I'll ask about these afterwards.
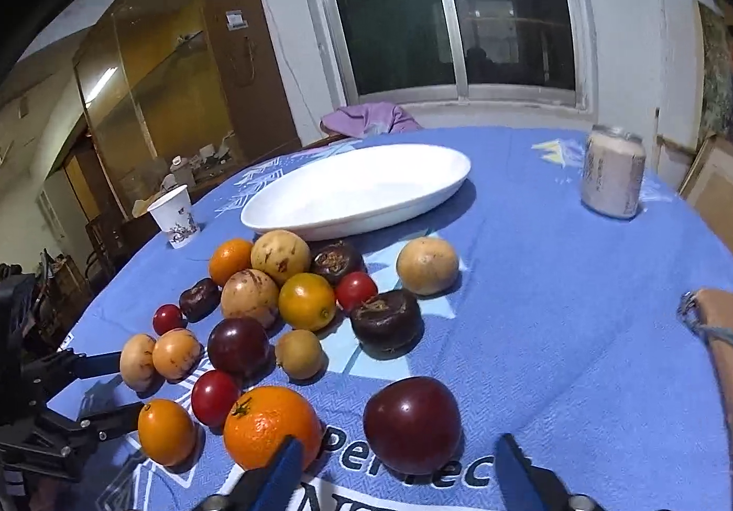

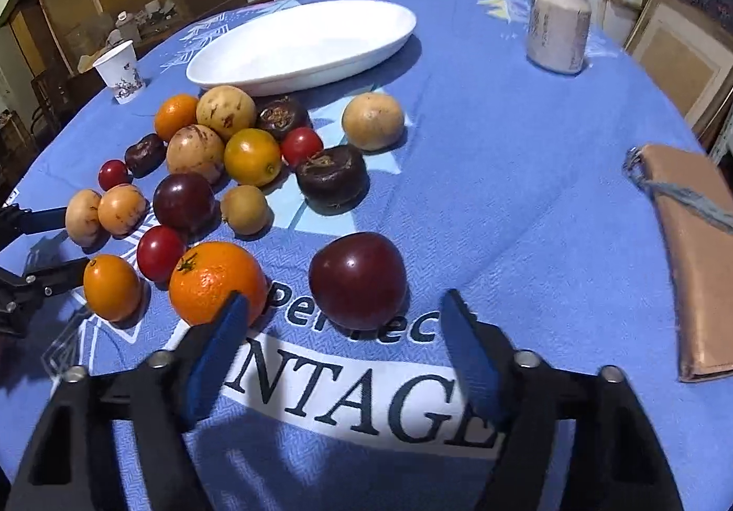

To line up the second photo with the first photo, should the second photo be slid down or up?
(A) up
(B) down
(B)
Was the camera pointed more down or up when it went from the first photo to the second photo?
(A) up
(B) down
(B)
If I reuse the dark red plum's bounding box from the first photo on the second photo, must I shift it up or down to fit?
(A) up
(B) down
(A)
